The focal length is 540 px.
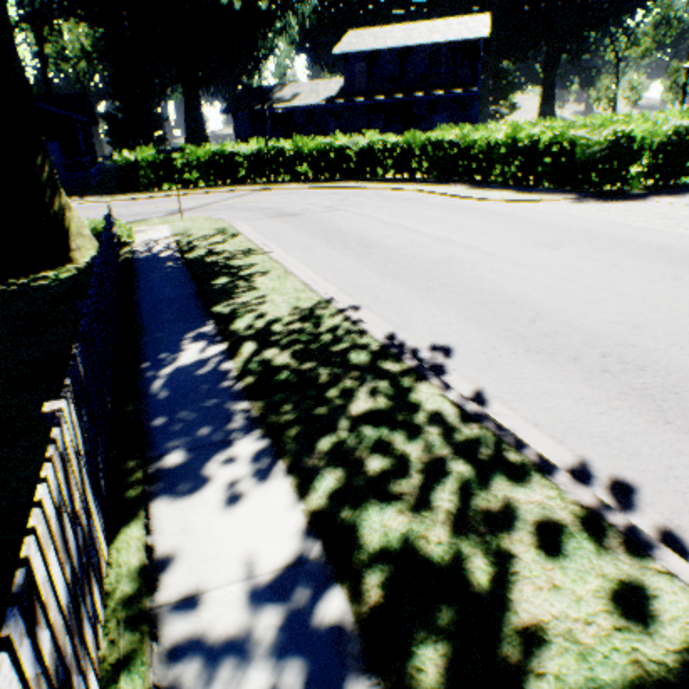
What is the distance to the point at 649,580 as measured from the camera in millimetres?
3389

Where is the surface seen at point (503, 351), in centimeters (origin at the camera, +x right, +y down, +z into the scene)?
(204, 9, 705)

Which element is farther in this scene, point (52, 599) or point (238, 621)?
point (238, 621)

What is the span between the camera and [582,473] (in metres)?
4.61

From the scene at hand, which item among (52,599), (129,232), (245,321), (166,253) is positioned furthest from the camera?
(129,232)

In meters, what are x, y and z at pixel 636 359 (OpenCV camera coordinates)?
(3.47, 0.18, 6.62)

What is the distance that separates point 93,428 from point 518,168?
2187 cm

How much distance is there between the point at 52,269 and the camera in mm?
13067

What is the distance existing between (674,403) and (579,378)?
3.11 feet

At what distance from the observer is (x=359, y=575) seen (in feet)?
11.4

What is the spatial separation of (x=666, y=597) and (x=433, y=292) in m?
6.77

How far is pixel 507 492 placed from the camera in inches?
166

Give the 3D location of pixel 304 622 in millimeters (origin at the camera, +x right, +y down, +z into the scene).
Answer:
(-246, 1656, 3165)

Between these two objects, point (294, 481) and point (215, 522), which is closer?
point (215, 522)

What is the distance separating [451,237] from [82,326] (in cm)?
1079

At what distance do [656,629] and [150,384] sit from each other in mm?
5332

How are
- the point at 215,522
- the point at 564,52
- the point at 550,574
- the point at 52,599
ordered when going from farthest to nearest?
the point at 564,52
the point at 215,522
the point at 550,574
the point at 52,599

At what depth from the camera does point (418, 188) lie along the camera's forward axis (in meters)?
23.6

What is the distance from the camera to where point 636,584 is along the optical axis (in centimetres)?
337

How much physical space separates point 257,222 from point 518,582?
53.8 feet

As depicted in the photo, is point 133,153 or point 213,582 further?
point 133,153

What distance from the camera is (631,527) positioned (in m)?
3.83

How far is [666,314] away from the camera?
26.2 feet
